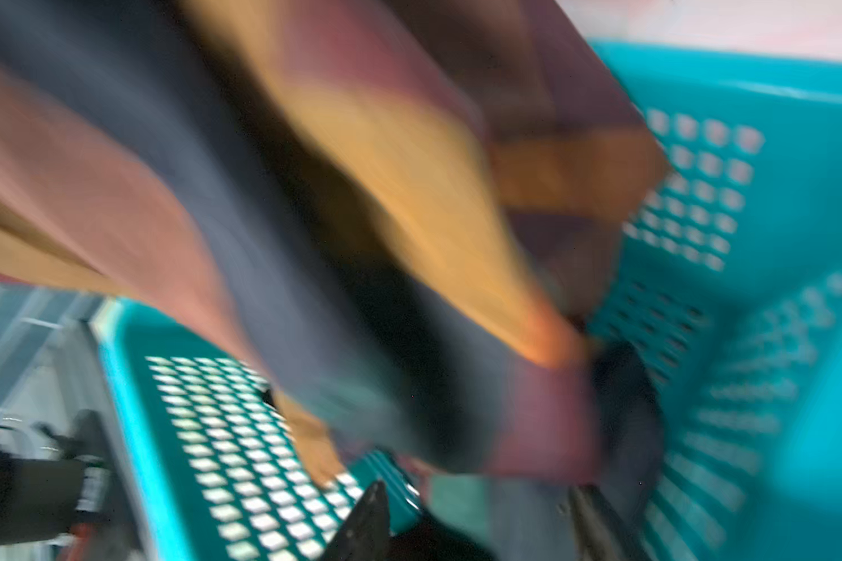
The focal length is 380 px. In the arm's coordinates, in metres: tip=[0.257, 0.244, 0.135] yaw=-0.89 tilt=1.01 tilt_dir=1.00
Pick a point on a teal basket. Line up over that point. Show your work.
Teal basket: at (765, 144)
Going straight down, the gripper lands at: (512, 493)
Error right in the image: about 0.093 m
Error up in the image: about 0.099 m
Image right, in the arm's axes = (cos(yaw), sin(yaw)) = (cos(-0.89), sin(-0.89)) = (0.629, -0.777)
Image up, in the arm's axes = (-sin(yaw), cos(yaw)) = (0.777, 0.629)
Move = error right * image right + error up * image up = 0.093 * (0.629, -0.777) + 0.099 * (0.777, 0.629) = (0.135, -0.010) m
Goal = tip + move = (0.257, 0.244) + (0.135, -0.010) = (0.392, 0.234) m
Length of the move = sqrt(0.135^2 + (-0.010)^2) = 0.135 m
Lined up before moving (within 0.02 m)? 0.135 >= 0.02, so no
